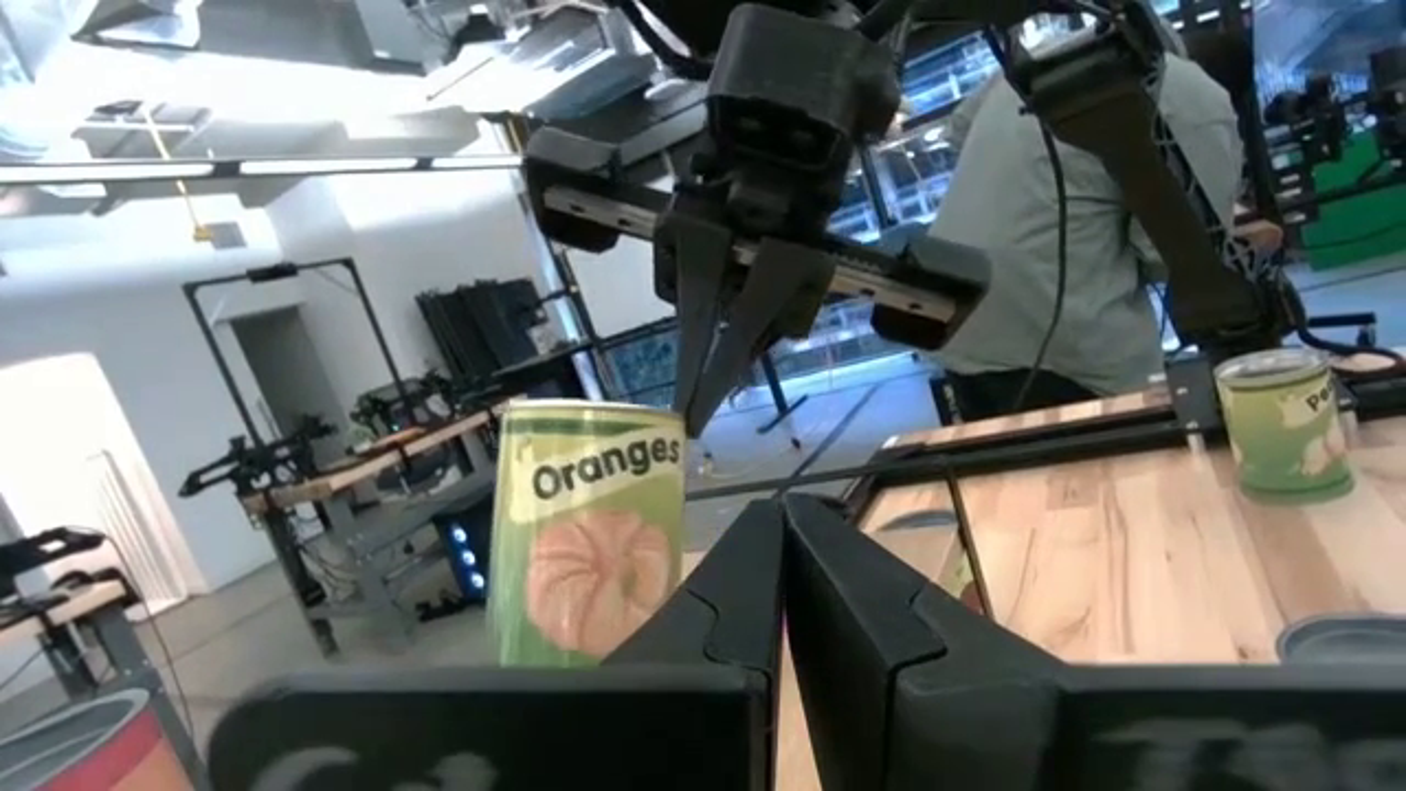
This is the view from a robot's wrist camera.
**Question:** Guess how far the green-labelled can at (x=1277, y=387) is from the lens. I need it in mm.
**Answer:** 500

